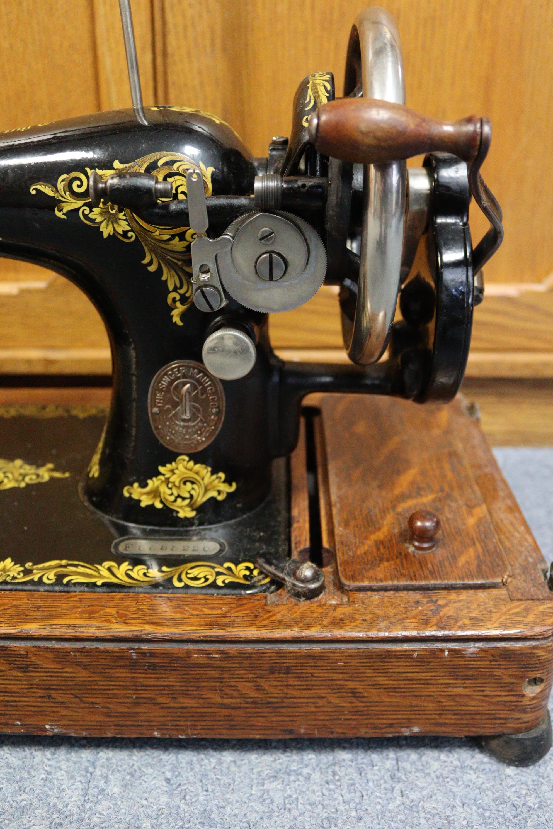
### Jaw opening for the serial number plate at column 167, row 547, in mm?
9

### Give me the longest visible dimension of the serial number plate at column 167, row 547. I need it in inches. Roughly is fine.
2

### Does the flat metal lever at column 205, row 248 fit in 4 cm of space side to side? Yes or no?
Yes.

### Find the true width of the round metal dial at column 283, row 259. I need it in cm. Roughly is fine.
5

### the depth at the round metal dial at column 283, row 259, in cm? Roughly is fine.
52

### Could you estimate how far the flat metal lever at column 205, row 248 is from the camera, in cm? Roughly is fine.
52

